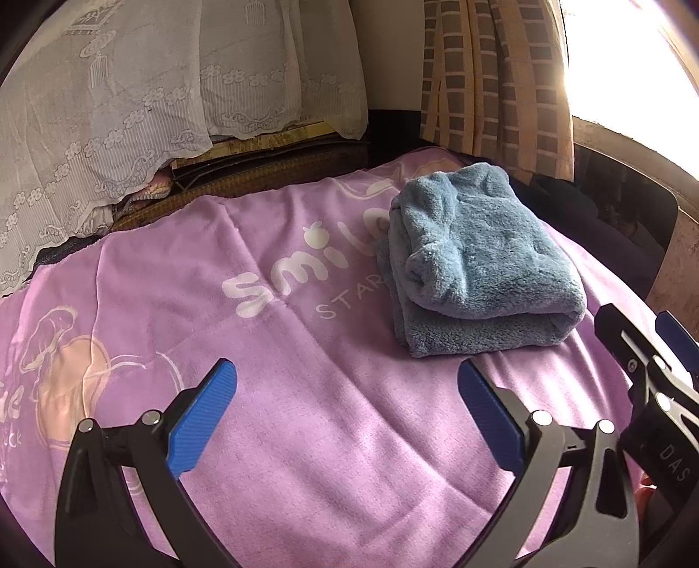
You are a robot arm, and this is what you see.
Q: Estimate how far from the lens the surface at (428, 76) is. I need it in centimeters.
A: 47.4 cm
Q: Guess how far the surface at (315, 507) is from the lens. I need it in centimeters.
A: 11.6 cm
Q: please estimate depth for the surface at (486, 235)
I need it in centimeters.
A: 21.1 cm
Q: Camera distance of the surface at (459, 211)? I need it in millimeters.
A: 240 mm
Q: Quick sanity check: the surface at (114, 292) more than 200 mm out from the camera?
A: Yes
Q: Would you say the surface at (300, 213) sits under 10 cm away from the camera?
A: No
